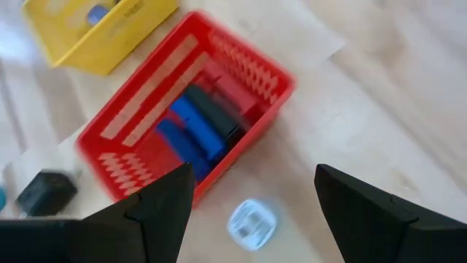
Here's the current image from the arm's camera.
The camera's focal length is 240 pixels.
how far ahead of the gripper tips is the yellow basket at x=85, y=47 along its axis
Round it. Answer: 15 centimeters
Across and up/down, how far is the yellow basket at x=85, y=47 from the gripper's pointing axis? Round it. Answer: 16 centimeters to the left and 5 centimeters up
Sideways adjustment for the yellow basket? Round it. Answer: 16 centimeters to the left
